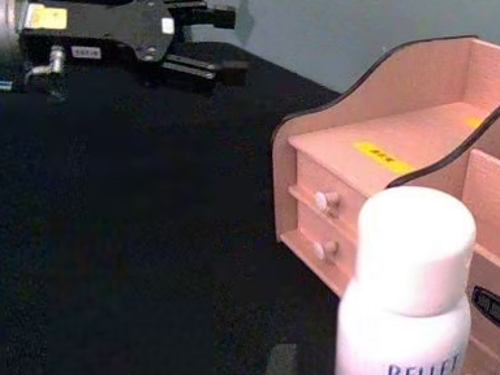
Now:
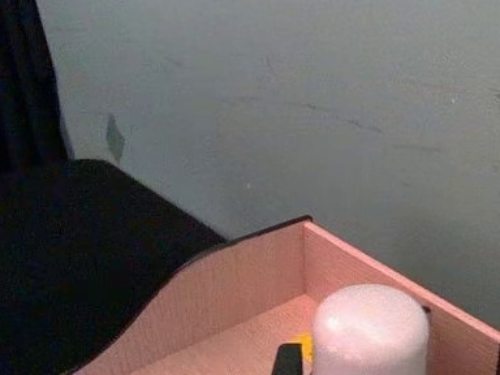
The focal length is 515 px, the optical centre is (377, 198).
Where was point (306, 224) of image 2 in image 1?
[473, 40]
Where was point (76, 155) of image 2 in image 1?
[196, 40]
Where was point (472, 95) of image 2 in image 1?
out of view
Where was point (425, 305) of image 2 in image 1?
out of view
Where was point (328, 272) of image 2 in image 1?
[488, 78]
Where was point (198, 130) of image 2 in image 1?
[338, 2]
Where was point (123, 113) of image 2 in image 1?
out of view
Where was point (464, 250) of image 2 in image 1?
out of view
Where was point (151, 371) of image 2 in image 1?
[368, 124]
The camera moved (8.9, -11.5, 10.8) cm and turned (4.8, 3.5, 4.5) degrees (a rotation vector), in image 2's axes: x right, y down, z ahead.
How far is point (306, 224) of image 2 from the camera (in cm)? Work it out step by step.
Same point in image 1: (473, 40)
Lens distortion: small
With the camera's turn undone = (473, 40) rotated by (-4.8, -3.5, -4.5) degrees = (428, 82)
Shift in y = 82 - 224 = -142 px
Pixels from centre = 82 - 198 = -116 px
Depth = (focal length * move down - pixels from centre * move ahead) / shift = (515 * (-11.5) - (-116) * 10.8) / (-142) = (-5922.5 - (-1252.8)) / (-142) = -4669.7 / (-142) = 32.9 cm
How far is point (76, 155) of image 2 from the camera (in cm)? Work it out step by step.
Same point in image 1: (196, 40)
Lens distortion: small
With the camera's turn undone = (196, 40) rotated by (-4.8, -3.5, -4.5) degrees = (154, 99)
Shift in x = 154 - 76 = 78 px
Pixels from centre = 154 - 377 = -223 px
Depth = (focal length * move right - pixels from centre * move ahead) / shift = (515 * 8.9 - (-223) * 10.8) / 78 = (4583.5 - (-2408.4)) / 78 = 6991.9 / 78 = 89.6 cm
